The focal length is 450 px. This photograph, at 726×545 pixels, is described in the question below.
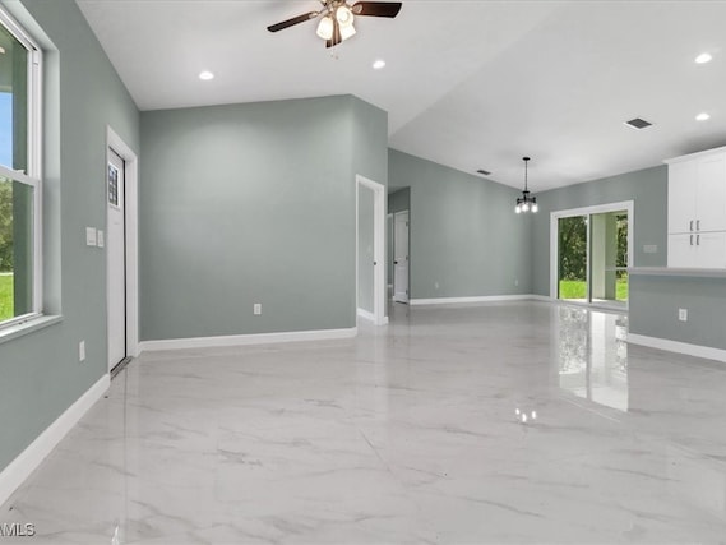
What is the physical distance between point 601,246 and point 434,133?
4263 millimetres

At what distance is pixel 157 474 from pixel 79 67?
2.66 m

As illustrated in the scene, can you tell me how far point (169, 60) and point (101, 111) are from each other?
0.83m

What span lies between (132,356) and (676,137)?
780 centimetres

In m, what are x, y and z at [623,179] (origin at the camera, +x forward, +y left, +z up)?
(8.47, -4.88, 1.75)

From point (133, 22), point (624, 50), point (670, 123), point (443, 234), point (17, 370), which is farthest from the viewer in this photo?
point (443, 234)

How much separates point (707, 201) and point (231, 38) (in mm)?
6755

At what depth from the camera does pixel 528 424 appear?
2.73 metres

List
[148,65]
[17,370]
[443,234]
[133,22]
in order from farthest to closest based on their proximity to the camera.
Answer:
[443,234] → [148,65] → [133,22] → [17,370]

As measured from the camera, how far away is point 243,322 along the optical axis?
5.28m

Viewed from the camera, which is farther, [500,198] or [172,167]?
[500,198]

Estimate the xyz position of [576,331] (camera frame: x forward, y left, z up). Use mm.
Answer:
(6249, -2955, -816)

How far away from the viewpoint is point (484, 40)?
4701 mm

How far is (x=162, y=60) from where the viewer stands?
3883mm

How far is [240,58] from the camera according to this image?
4.13 metres

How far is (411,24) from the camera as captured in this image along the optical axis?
164 inches

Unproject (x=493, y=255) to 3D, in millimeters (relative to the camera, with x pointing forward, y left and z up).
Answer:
(10395, -3011, 383)

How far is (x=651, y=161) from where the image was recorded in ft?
25.1

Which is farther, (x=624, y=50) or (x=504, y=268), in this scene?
(x=504, y=268)

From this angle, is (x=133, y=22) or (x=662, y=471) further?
(x=133, y=22)

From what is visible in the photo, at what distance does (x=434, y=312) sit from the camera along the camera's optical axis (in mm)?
8473

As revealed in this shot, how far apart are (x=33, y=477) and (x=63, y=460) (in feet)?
0.61

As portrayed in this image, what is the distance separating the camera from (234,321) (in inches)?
207
